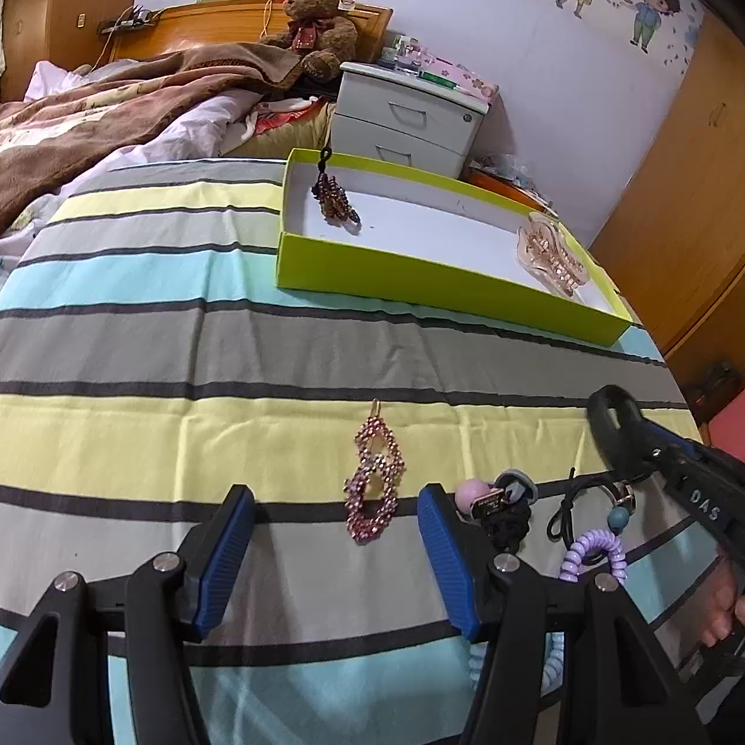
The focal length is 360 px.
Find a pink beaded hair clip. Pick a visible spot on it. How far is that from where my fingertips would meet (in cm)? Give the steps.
Where the fingertips would meet: at (334, 492), depth ≈ 13.1 cm
Pink beaded hair clip: at (386, 465), depth ≈ 13.9 cm
Forward = object depth − fingertip depth = 13.9 − 13.1 = 0.8 cm
Right of the fingertips ≈ 2.1 cm
Down from the fingertips ≈ -0.9 cm
Distance = √(forward² + right² + down²) = √(0.8² + 2.1² + (-0.9)²) = 2.4 cm
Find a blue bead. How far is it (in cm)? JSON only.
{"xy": [617, 520], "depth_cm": 14.0}
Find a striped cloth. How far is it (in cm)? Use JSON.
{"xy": [140, 369], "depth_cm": 14.0}
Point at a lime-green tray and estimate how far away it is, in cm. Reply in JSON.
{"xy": [458, 216], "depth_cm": 28.1}
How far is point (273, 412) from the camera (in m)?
0.14
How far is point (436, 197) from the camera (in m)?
0.27
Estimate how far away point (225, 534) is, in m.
0.09
